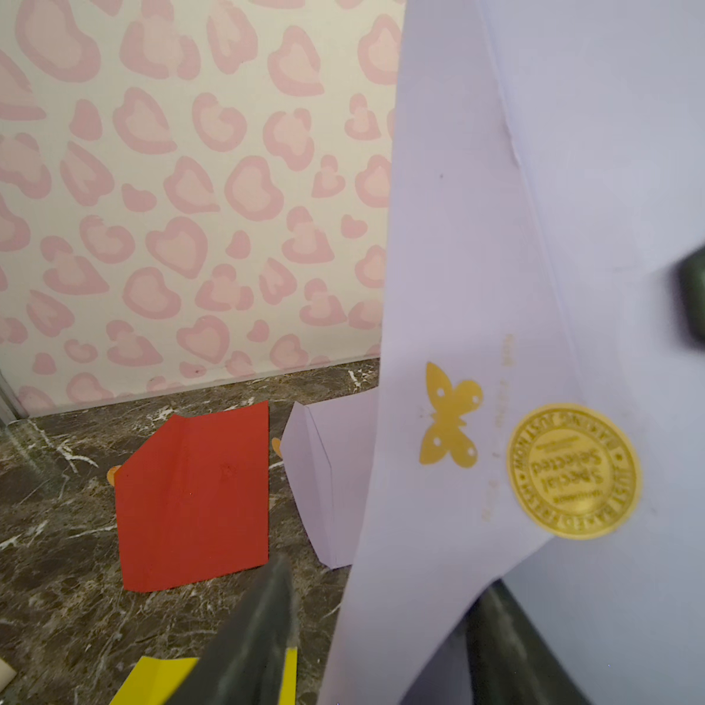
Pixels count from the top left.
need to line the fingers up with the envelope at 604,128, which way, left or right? Right.
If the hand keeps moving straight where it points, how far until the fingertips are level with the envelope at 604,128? 2.8 centimeters.
